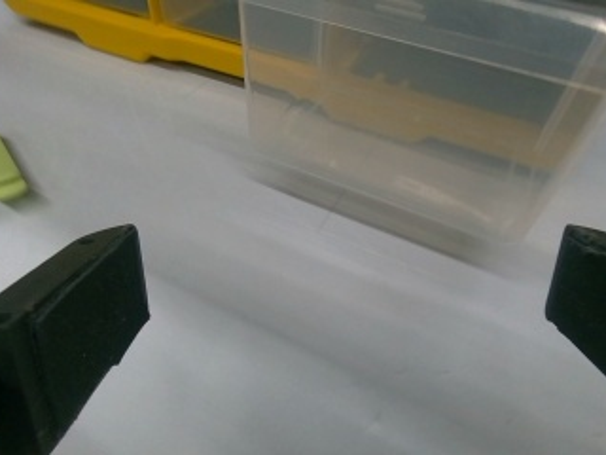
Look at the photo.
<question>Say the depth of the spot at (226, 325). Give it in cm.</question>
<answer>14.8 centimetres</answer>
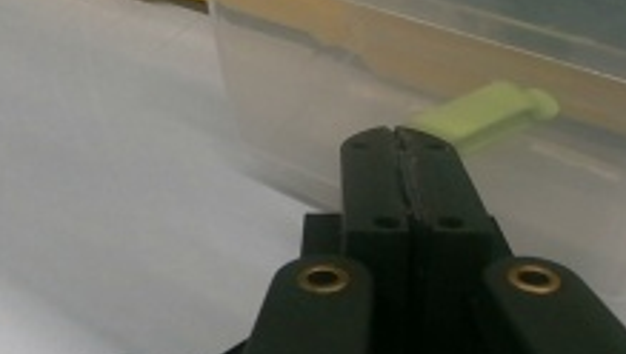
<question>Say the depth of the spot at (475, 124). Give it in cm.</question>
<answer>11.0 centimetres</answer>
